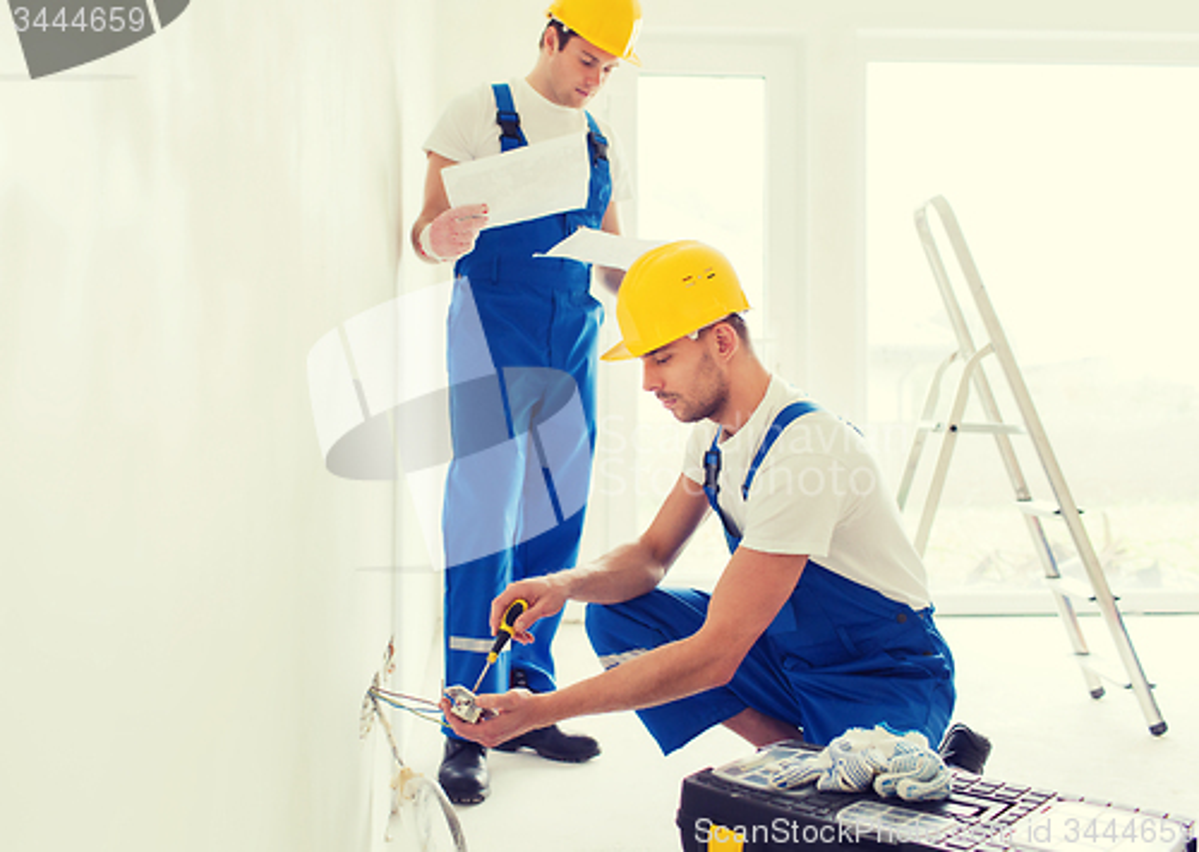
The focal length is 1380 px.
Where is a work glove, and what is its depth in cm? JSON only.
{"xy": [871, 766], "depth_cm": 195.0}
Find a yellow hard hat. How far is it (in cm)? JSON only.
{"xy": [675, 296], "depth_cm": 236.1}
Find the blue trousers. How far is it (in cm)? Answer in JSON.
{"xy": [799, 663], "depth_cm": 247.2}
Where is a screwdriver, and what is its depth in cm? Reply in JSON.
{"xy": [502, 634], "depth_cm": 230.9}
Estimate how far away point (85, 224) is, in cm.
129.4
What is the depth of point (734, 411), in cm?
244.8
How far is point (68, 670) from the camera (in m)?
1.272
